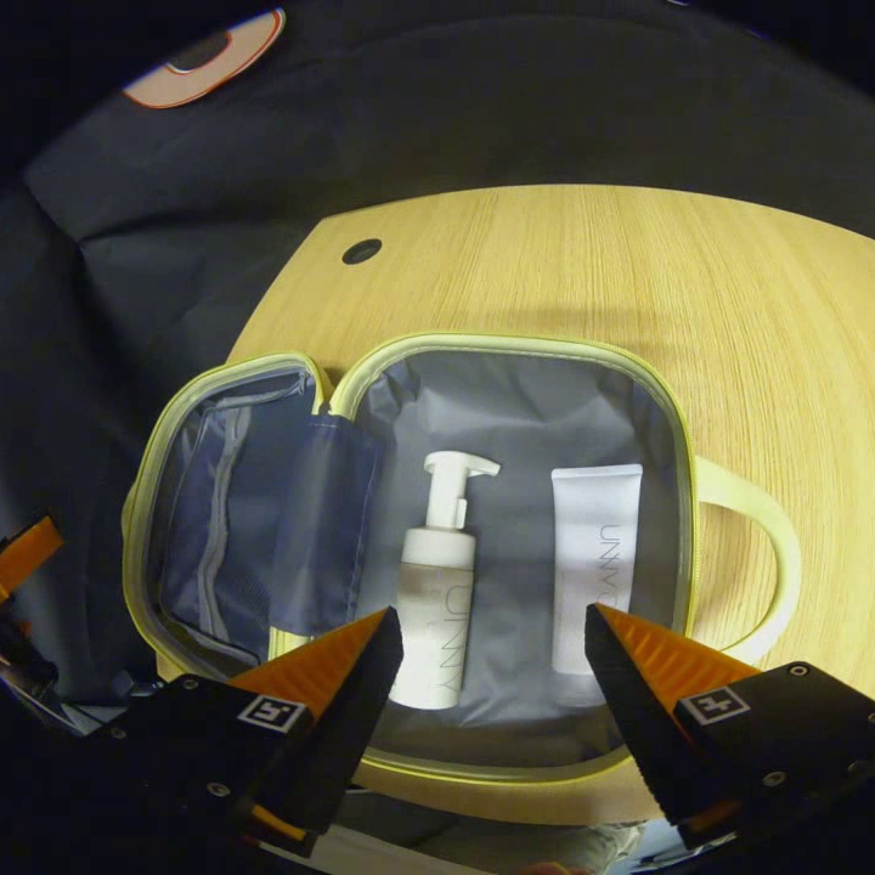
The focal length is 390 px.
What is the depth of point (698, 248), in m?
0.314
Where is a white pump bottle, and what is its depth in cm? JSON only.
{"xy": [433, 603], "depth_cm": 20.1}
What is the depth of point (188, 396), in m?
0.296
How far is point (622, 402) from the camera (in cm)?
23.6
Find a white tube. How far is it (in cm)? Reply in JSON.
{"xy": [594, 494], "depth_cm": 23.5}
